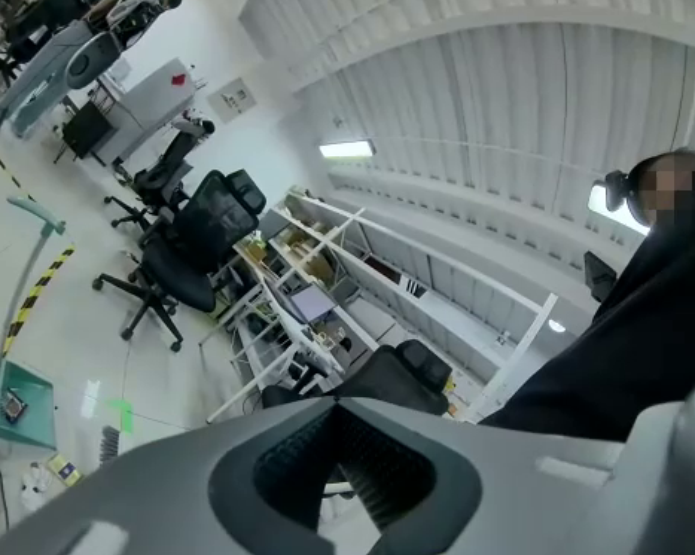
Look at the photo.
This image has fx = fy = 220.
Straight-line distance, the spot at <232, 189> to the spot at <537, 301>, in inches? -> 116.3 inches
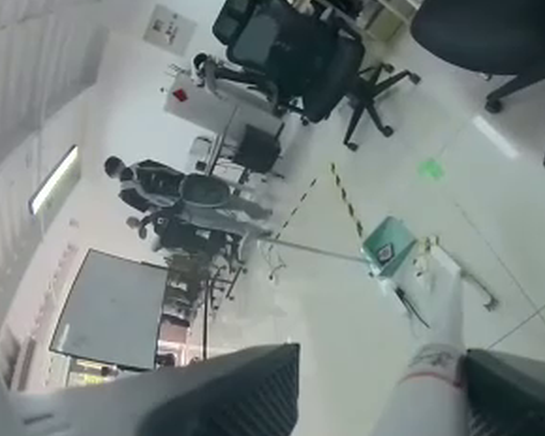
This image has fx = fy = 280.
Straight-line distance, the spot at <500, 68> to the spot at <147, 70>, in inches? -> 182.8 inches
